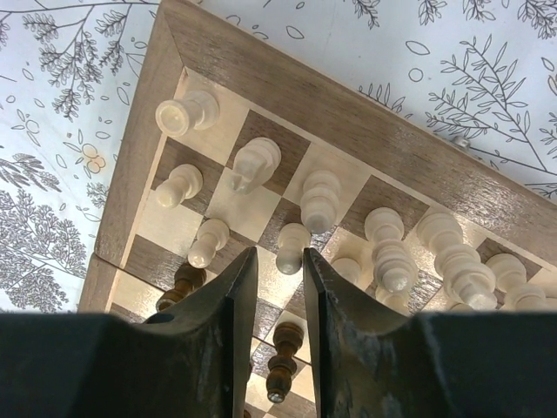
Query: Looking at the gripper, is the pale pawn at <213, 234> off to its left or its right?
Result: Easy: left.
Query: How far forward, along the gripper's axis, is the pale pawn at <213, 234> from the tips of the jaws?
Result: The pale pawn at <213, 234>: 1.8 cm.
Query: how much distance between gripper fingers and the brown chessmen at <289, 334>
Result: The gap is 6.3 cm.
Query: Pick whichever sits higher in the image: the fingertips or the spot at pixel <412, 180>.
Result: In the image, the spot at pixel <412, 180> appears higher than the fingertips.
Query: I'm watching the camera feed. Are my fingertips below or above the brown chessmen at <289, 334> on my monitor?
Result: In the frame, the fingertips are above the brown chessmen at <289, 334>.
